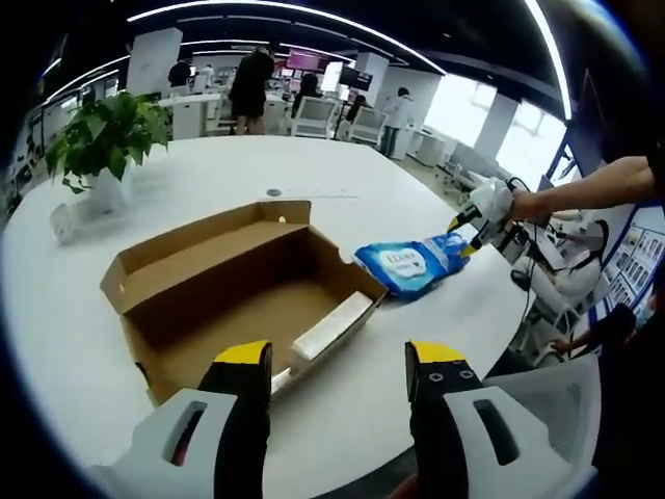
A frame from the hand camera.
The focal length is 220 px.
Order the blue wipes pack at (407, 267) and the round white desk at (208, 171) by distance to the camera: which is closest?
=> The blue wipes pack.
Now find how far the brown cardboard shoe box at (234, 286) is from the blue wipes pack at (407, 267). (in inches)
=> That's roughly 11.7 inches.
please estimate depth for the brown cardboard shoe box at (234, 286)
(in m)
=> Somewhere near 0.269 meters.
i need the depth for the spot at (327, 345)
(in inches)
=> 8.6 inches.
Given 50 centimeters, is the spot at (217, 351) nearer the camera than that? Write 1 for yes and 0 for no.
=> 1
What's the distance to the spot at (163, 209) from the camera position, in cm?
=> Roughly 38.4 centimeters from the viewpoint.
